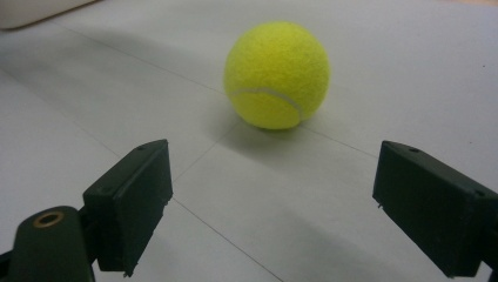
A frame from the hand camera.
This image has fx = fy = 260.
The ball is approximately 0.062 m in width.
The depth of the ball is 0.135 m.
